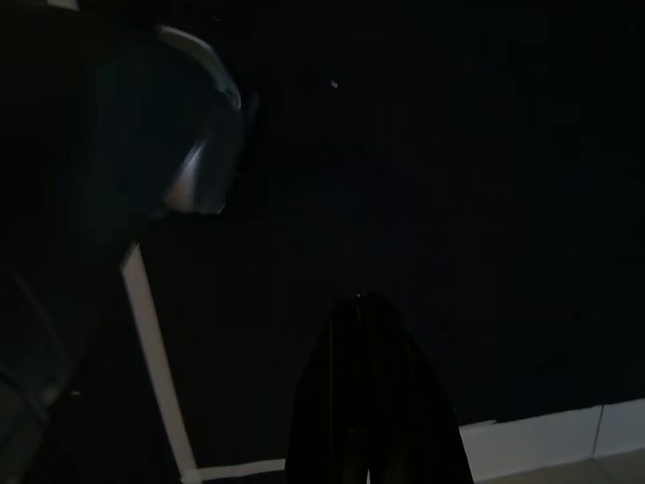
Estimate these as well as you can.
Prompt: What's the z-distance of pixel 423,53 from the camera? Use centimetres. Round it.
Response: 50

Prompt: Camera-to-pixel 192,306 range? Use centimetres. Round it.
Response: 58

Prompt: What's the z-distance of pixel 397,462 from the camera? Use centimetres. Round it.
Response: 7

